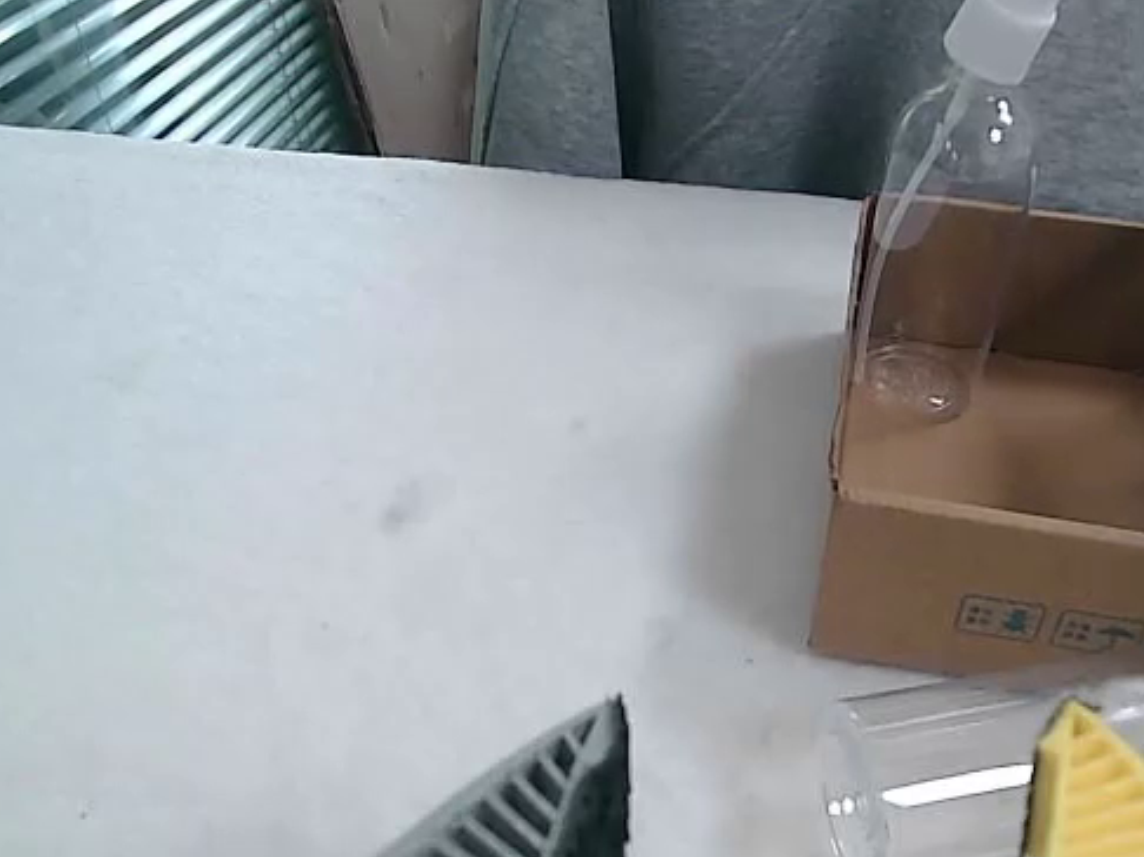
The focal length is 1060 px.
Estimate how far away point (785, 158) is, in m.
0.540
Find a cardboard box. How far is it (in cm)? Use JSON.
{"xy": [1043, 570], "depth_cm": 25.5}
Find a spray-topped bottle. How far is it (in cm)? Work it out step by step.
Position in the image: (961, 170)
Edges: (889, 161), (1032, 190)
Apparent span = sqrt((1032 - 889)^2 + (190 - 161)^2) = 146 px
Actual span ≈ 4.5 cm
Distance = focal length * actual span / apparent span = 1060 * 4.5 / 146 = 32.7 cm
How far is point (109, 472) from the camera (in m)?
0.345
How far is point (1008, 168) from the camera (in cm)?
31.7
